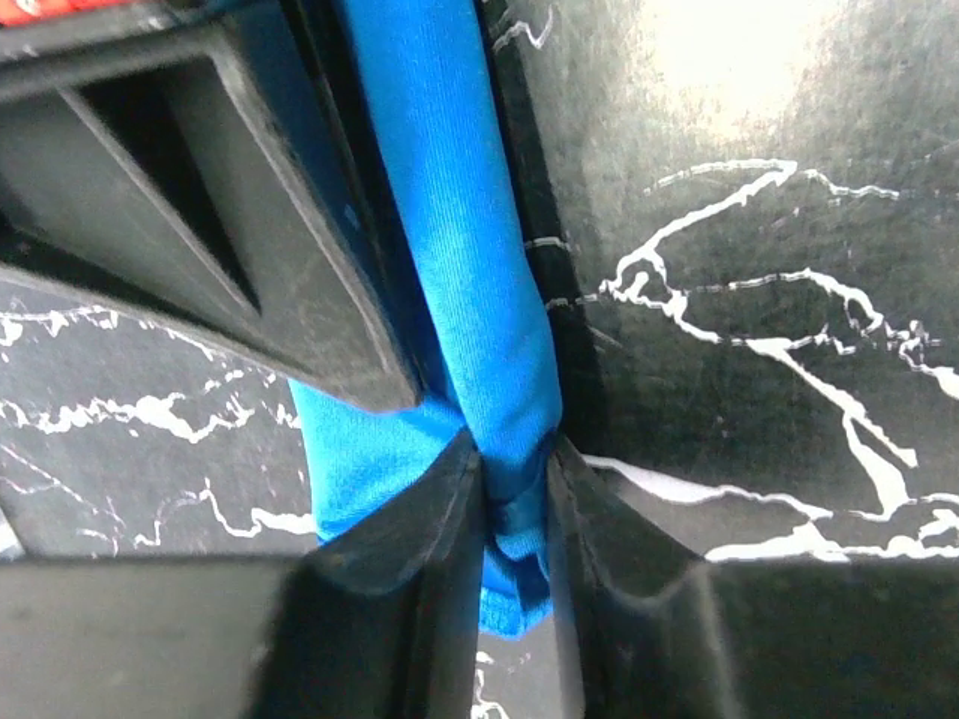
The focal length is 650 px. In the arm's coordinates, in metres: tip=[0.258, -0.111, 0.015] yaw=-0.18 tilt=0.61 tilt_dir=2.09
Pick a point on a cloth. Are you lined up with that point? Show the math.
Cloth: pixel (417, 36)
Going straight down, the gripper lands at: (525, 432)
Gap right in the image ≈ -0.010 m
Gap up in the image ≈ 0.084 m
Image right, in the arm's axes = (cos(yaw), sin(yaw)) = (cos(-0.18), sin(-0.18)) = (0.984, -0.179)
Image up, in the arm's axes = (-sin(yaw), cos(yaw)) = (0.179, 0.984)
Move = gap right × image right + gap up × image up = -0.010 × (0.984, -0.179) + 0.084 × (0.179, 0.984) = (0.005, 0.084) m
Goal = tip + move = (0.258, -0.111) + (0.005, 0.084) = (0.263, -0.027) m
Length of the move = √(0.005² + 0.084²) = 0.084 m
Lined up (within 0.02 m)? 0.084 ≥ 0.02, so no
